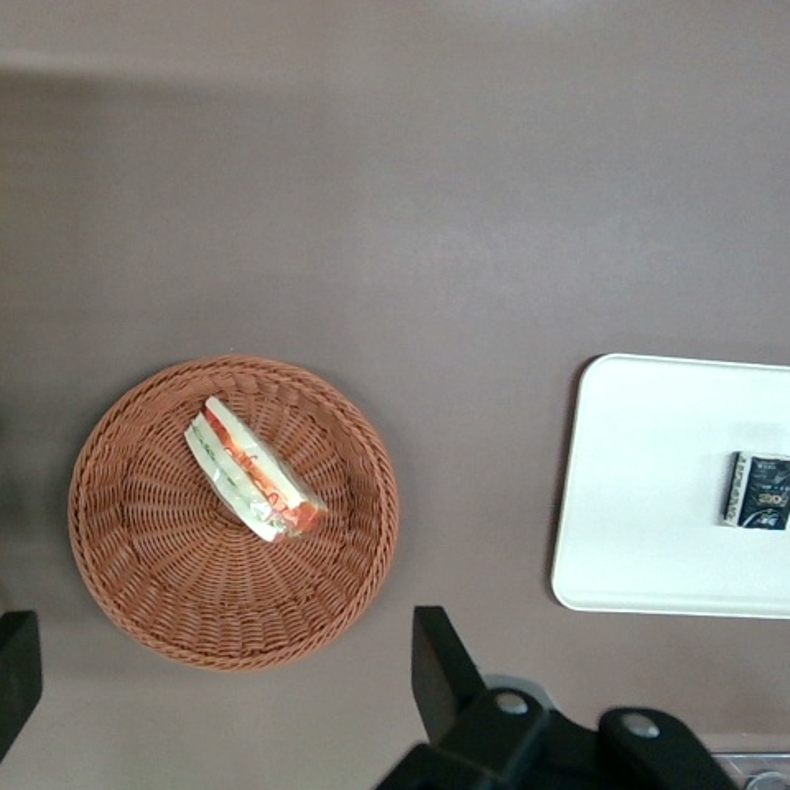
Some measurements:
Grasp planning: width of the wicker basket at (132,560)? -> 29 centimeters
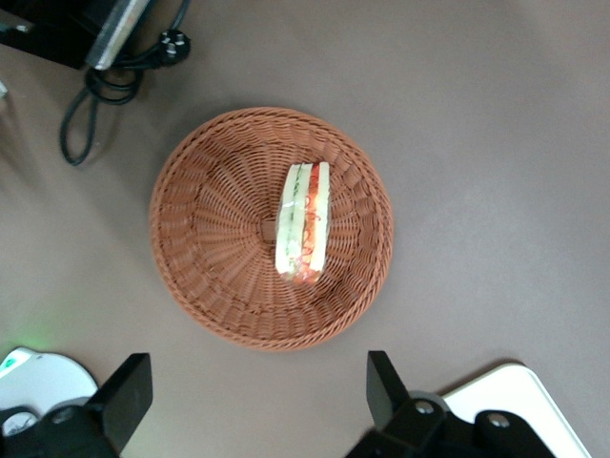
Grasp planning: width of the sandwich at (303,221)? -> 5 centimeters
